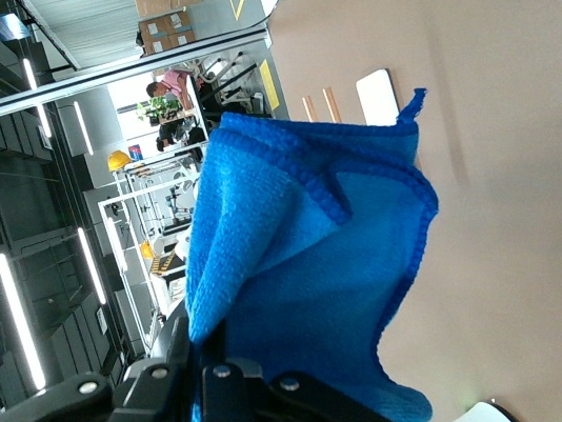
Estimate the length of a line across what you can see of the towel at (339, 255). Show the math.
Actual size: about 9.2 cm
Opposite edges: (189, 251), (421, 258)
Apparent size = sqrt((421 - 189)^2 + (258 - 251)^2) = 232 px
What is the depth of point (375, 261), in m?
0.160
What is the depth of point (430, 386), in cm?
92.3
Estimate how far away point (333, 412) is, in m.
0.097
